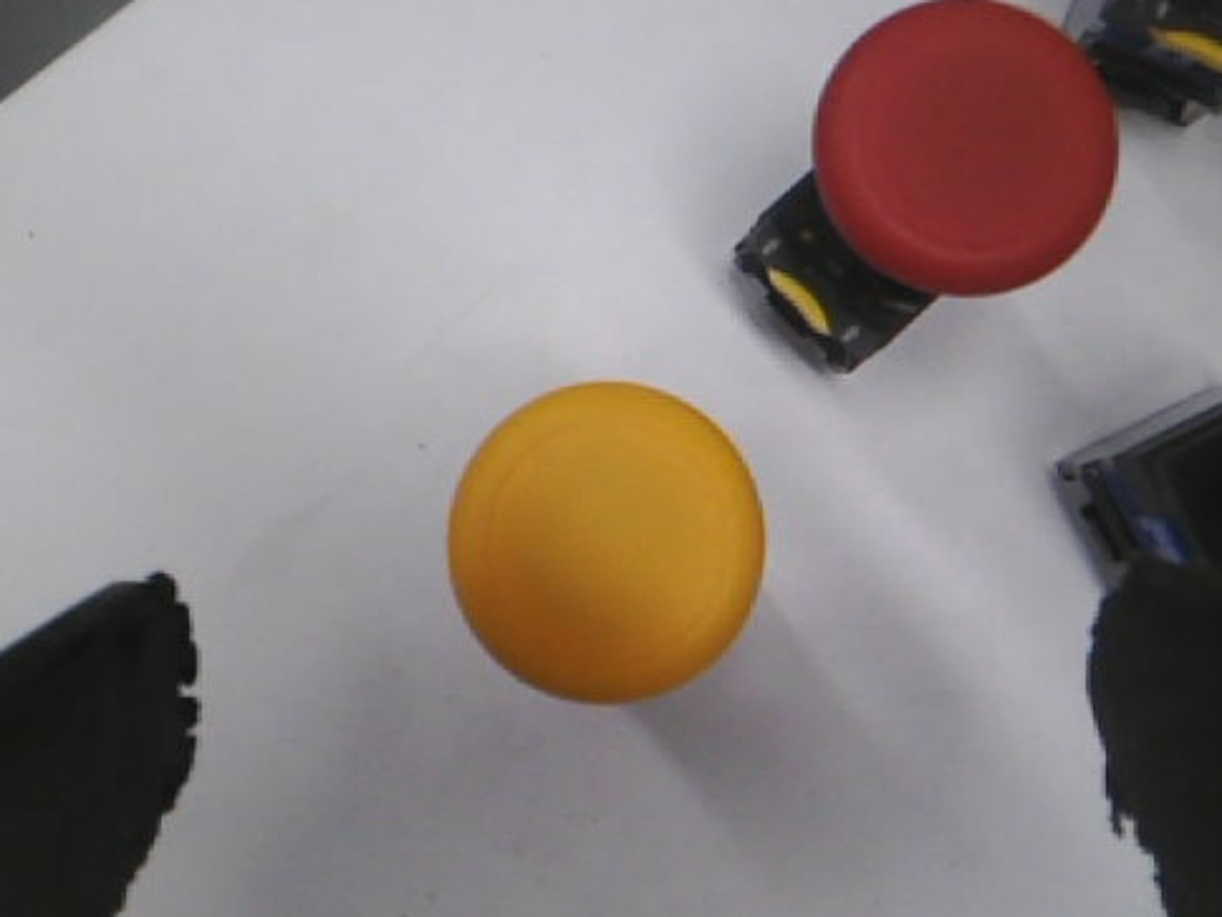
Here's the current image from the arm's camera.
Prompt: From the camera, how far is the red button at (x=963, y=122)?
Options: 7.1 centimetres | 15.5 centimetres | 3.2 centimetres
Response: 15.5 centimetres

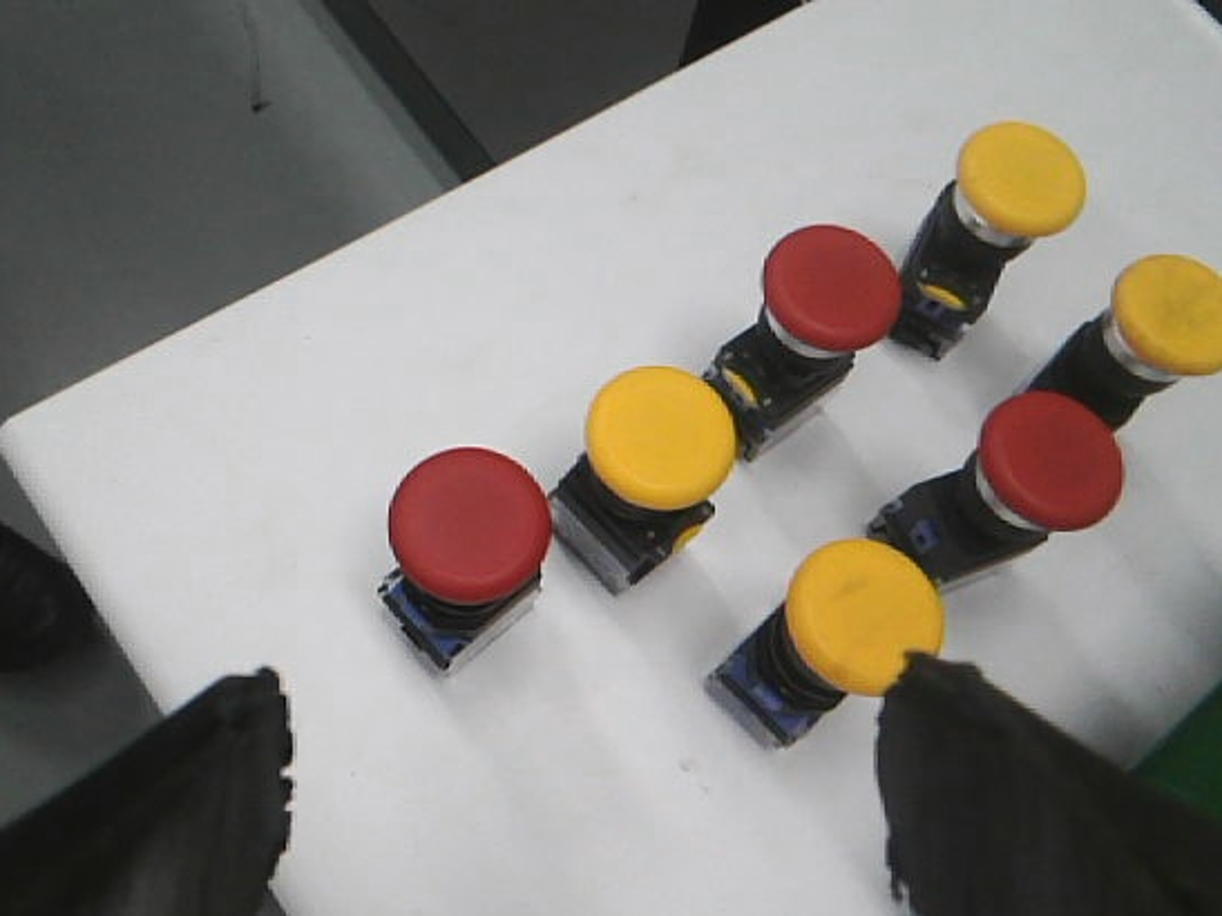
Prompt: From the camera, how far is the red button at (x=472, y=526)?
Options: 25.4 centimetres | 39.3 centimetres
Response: 25.4 centimetres

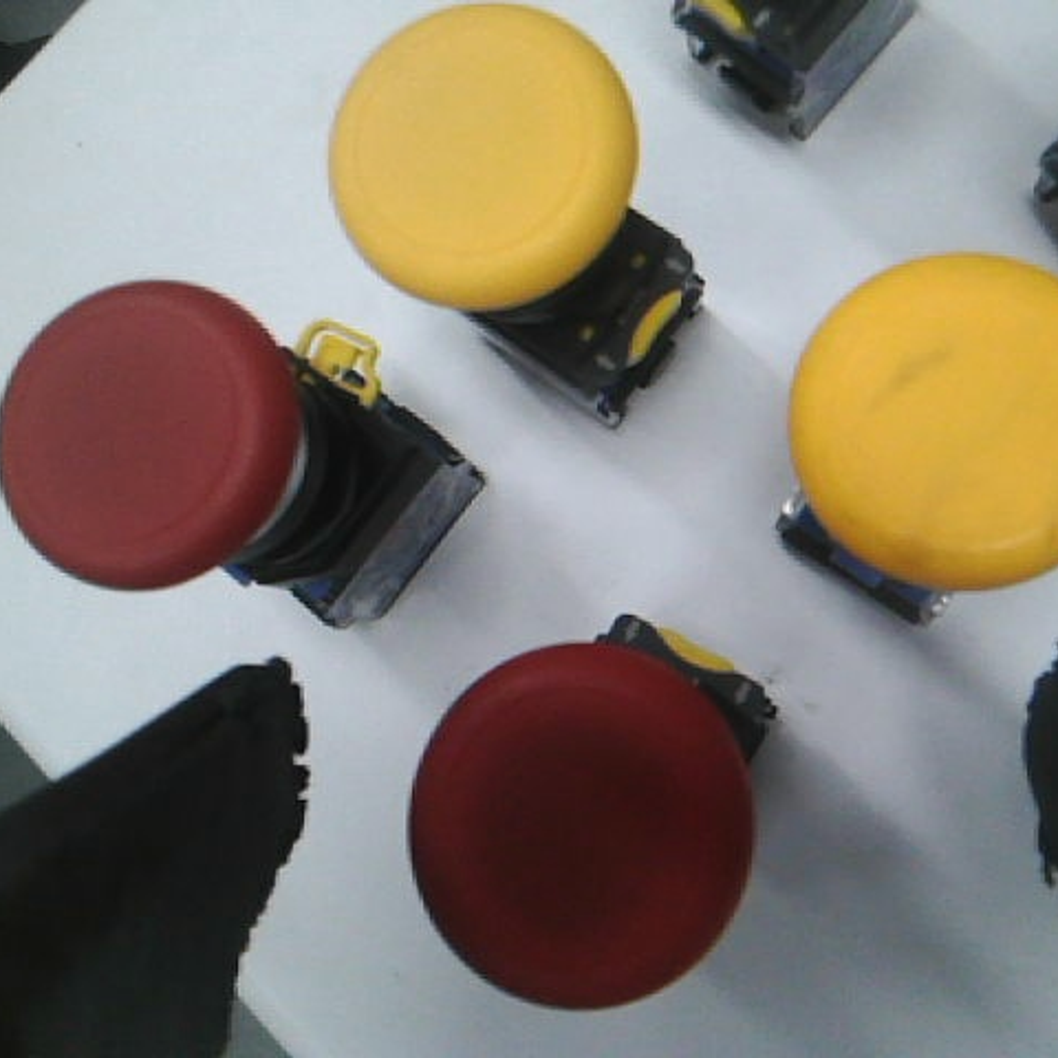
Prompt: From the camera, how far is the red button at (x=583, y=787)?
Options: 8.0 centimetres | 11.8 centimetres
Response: 11.8 centimetres

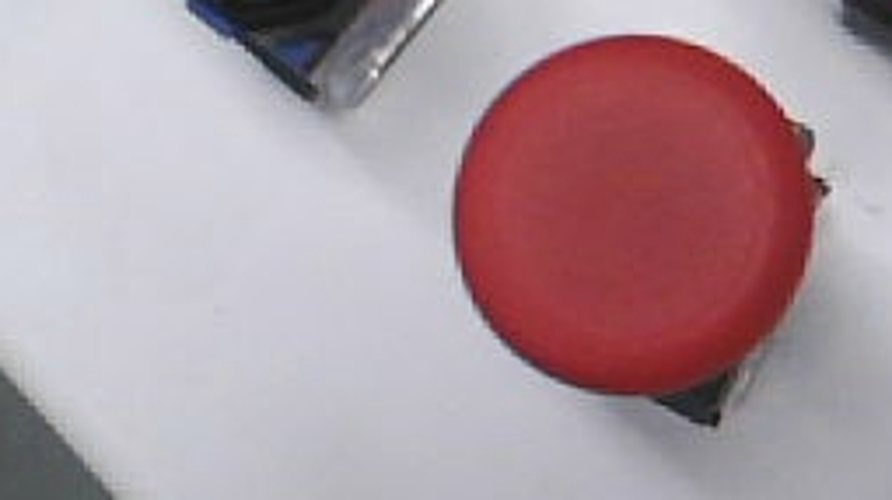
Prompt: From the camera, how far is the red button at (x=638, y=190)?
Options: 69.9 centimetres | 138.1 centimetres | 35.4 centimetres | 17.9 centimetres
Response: 17.9 centimetres

